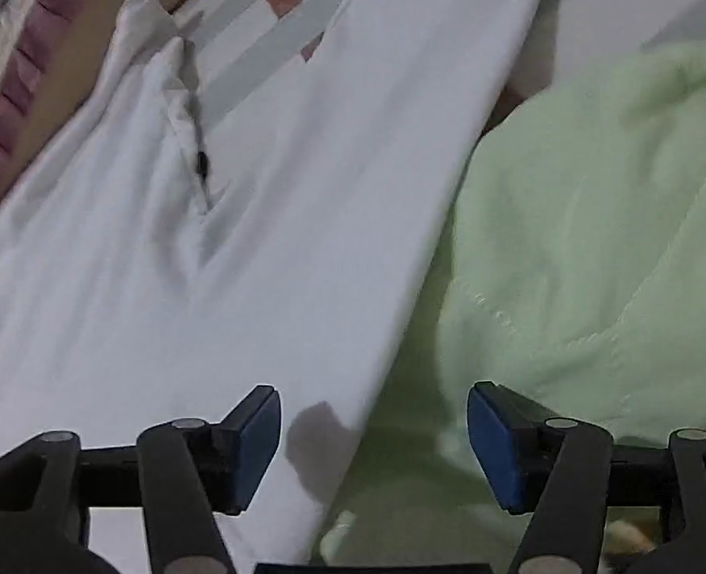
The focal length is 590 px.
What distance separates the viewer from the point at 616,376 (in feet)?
0.426

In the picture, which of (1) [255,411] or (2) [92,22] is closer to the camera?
(1) [255,411]

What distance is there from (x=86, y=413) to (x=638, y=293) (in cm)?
27.1

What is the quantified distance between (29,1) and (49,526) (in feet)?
2.132

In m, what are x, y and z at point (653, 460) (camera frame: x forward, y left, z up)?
(0.085, -0.048, -0.028)

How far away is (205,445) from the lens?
10.2 cm

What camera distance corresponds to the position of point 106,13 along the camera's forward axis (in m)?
0.561

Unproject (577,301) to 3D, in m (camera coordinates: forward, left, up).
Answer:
(0.137, -0.054, -0.004)

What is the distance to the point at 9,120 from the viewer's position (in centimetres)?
60.7

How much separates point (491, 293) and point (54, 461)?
11.5 centimetres

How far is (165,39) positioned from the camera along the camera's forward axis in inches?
20.18

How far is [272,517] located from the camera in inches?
5.95

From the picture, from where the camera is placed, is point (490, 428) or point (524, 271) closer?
point (490, 428)

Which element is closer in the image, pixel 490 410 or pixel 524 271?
pixel 490 410

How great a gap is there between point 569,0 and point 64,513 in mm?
269

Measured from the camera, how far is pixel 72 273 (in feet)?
1.274

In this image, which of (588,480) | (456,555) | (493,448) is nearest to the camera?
(588,480)

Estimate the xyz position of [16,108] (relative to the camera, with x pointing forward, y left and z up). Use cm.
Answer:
(60.0, 39.6, 20.4)

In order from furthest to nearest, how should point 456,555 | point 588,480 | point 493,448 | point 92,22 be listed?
1. point 92,22
2. point 456,555
3. point 493,448
4. point 588,480

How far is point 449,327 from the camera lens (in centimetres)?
16.2

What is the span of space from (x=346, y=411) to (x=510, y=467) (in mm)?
68

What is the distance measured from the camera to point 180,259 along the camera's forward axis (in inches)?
11.84

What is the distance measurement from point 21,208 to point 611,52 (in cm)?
55.0
